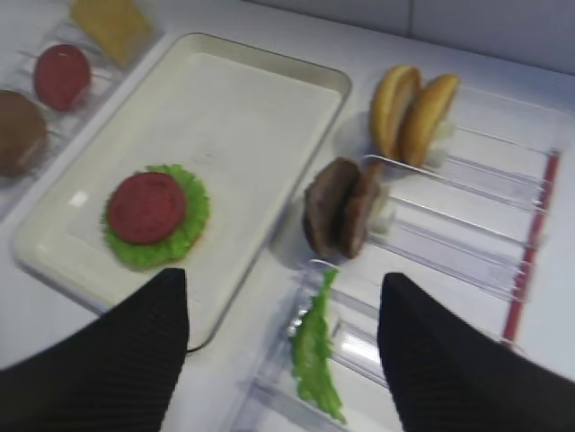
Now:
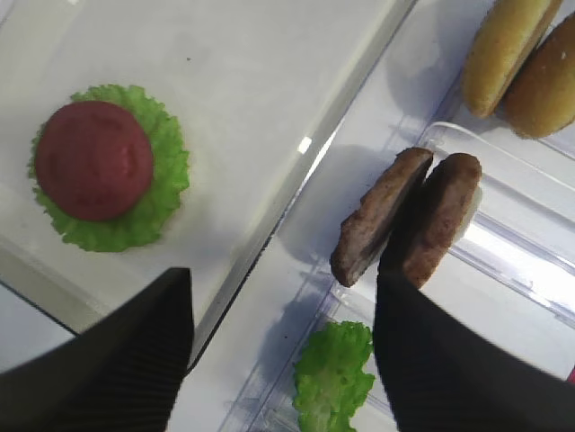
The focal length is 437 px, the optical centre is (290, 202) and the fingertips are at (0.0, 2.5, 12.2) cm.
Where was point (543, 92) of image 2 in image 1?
[410, 123]
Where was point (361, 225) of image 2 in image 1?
[316, 187]
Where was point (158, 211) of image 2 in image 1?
[188, 235]
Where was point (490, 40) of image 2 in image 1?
[375, 101]
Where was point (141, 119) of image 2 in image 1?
[178, 181]
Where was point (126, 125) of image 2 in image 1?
[168, 184]
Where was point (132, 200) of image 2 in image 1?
[171, 226]
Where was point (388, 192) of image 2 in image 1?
[328, 170]
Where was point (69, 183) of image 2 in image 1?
[129, 221]
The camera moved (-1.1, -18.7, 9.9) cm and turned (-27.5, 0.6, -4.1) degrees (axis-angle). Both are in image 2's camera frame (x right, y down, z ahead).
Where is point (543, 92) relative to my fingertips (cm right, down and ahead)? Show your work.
Match in image 1: (410, 123)
Lens distortion: small
Corrected for the turn = (410, 123) rotated by (27.5, -0.6, 4.1) degrees = (448, -123)
Shift in y = -123 - 92 = -215 px
Pixels from centre = -123 - 202 = -325 px
Depth = (focal length * move down - pixels from centre * move ahead) / shift = (437 * (-18.7) - (-325) * 9.9) / (-215) = (-8171.9 - (-3217.5)) / (-215) = -4954.4 / (-215) = 23.0 cm
Right of the camera: about 13.1 cm
Down from the camera: about -5.7 cm
From the fingertips = (right, down, depth) - fingertips = (13.1, -5.7, 23.0) - (0.0, 2.5, 12.2) = (13.1, -8.2, 10.8) cm
Would closing now pinch that exact spot? no
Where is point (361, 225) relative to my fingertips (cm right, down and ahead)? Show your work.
Match in image 1: (316, 187)
Lens distortion: small
Corrected for the turn = (316, 187) rotated by (27.5, -0.6, 4.1) degrees = (324, -42)
Shift in y = -42 - 225 = -267 px
Pixels from centre = -42 - 202 = -244 px
Depth = (focal length * move down - pixels from centre * move ahead) / shift = (437 * (-18.7) - (-244) * 9.9) / (-267) = (-8171.9 - (-2415.6)) / (-267) = -5756.3 / (-267) = 21.6 cm
Right of the camera = (x - centre x) * depth / focal length = (361 - 290) * 21.6 / 437 = 3.5 cm
Down from the camera = (y - centre y) * depth / focal length = (225 - 202) * 21.6 / 437 = 1.1 cm
From the fingertips = (right, down, depth) - fingertips = (3.5, 1.1, 21.6) - (0.0, 2.5, 12.2) = (3.5, -1.4, 9.4) cm
Would closing now pinch that exact spot? no
